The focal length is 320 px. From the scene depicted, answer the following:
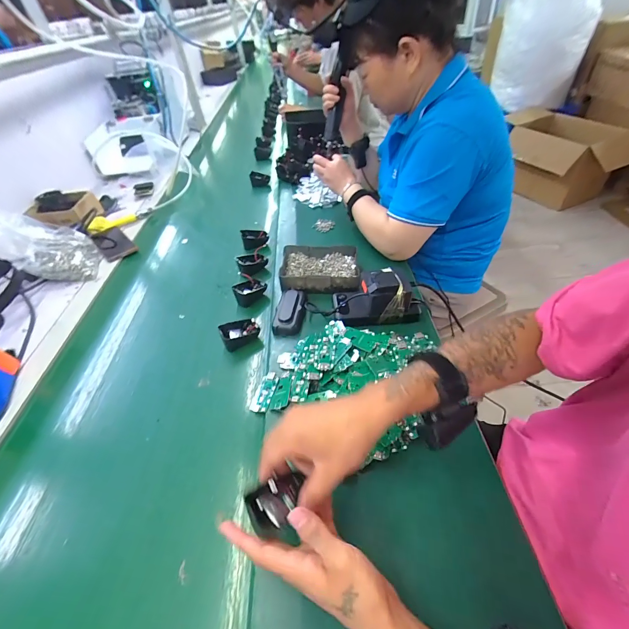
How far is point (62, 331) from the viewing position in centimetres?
65.9

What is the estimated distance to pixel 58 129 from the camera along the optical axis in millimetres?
1034

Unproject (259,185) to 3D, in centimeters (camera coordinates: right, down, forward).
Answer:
(-18.6, -43.5, 108.2)

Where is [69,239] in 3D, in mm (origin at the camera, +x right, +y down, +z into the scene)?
(-594, -181, 780)

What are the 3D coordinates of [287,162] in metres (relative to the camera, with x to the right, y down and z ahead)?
(-0.092, -0.519, 1.099)

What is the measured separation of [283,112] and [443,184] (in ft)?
4.230

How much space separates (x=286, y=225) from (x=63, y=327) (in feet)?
1.832

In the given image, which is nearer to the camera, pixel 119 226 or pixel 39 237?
pixel 39 237

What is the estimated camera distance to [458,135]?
0.578 m

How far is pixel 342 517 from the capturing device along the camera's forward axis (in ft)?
1.233

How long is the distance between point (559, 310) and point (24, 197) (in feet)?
4.457

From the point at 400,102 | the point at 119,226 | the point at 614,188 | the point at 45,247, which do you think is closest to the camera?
the point at 400,102

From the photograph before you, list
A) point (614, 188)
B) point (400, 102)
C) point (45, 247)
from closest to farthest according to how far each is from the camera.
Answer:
point (400, 102)
point (45, 247)
point (614, 188)

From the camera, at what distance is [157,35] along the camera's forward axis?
1.327 m

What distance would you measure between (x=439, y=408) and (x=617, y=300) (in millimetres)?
178

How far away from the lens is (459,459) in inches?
15.46

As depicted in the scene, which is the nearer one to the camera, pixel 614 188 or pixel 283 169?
pixel 283 169

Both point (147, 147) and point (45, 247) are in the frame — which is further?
point (147, 147)

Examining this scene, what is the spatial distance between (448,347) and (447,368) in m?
0.031

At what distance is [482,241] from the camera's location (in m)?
0.740

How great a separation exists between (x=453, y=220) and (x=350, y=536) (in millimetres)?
609

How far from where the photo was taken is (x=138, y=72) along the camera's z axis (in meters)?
1.297

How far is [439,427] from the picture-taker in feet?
1.130
